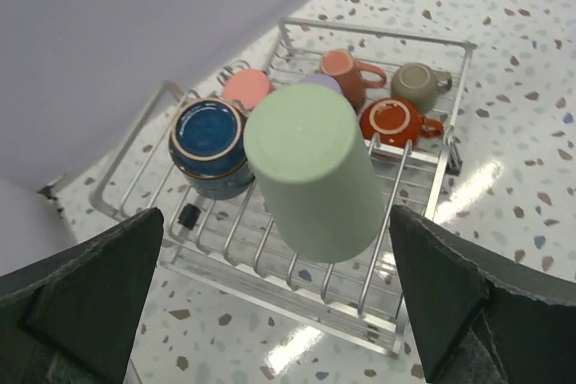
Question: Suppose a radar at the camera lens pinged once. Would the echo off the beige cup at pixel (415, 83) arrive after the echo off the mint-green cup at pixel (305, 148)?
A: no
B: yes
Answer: B

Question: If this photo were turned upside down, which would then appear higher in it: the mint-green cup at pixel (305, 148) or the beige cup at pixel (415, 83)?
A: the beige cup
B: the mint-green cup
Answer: B

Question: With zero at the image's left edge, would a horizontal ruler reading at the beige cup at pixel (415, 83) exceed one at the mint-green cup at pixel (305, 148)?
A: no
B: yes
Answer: B

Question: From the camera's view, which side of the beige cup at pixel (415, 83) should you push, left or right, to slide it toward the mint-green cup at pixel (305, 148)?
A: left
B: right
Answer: B

